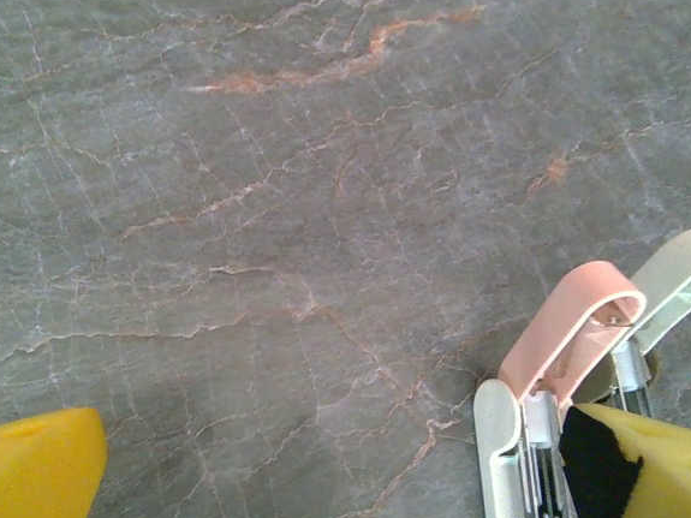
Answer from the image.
Looking at this photo, what's the depth of the pink-lidded stapler @ (571,334)? -> approximately 15.2 centimeters
whether the spot at pixel (462,101) is farther from the viewer than the spot at pixel (209,319)
Answer yes or no. -> yes
Out of the spot at pixel (244,106) and the spot at pixel (595,113), which one is the farther away? -> the spot at pixel (595,113)
Tell me the distance between the camera and the spot at pixel (502,267). -> approximately 22.0 centimeters
Please tell me the depth of the spot at pixel (35,501) as seen from the camera. -> approximately 7.3 centimeters
So how far away from us is the spot at pixel (209,232) in this picture? -> approximately 17.8 centimeters
